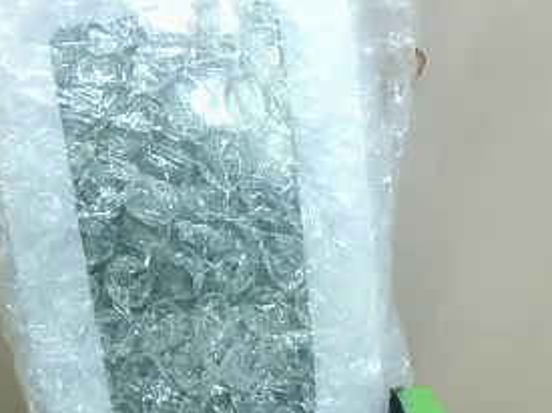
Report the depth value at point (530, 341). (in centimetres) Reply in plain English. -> Point (530, 341) sits 21.3 centimetres from the camera.
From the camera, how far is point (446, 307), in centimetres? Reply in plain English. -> From the lens, point (446, 307) is about 20.4 centimetres away.
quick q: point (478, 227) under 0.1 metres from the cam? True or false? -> False
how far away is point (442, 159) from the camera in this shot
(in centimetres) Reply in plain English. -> Seen from the camera, point (442, 159) lies at a depth of 19.4 centimetres.
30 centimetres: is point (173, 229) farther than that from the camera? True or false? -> False
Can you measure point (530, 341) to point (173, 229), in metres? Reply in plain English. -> distance from point (530, 341) to point (173, 229) is roughly 0.133 metres
